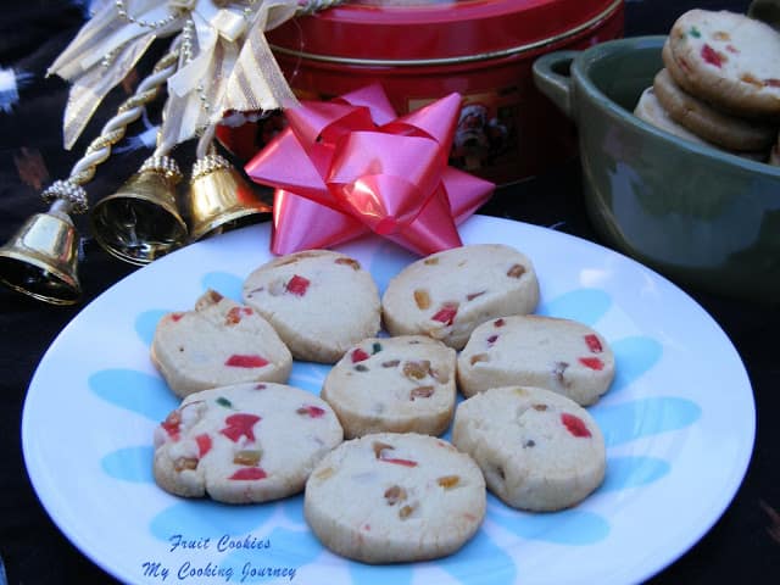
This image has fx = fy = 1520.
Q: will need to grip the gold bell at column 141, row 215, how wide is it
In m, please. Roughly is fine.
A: around 0.03 m
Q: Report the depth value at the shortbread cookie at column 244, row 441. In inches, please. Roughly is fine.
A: around 15 in
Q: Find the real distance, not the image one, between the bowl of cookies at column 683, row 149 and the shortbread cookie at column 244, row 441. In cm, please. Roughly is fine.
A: around 14 cm
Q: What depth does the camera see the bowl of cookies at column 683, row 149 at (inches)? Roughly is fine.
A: around 16 in
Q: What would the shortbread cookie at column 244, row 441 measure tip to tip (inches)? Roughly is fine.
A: around 2 in
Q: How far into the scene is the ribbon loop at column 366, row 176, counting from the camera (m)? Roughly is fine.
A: around 0.44 m
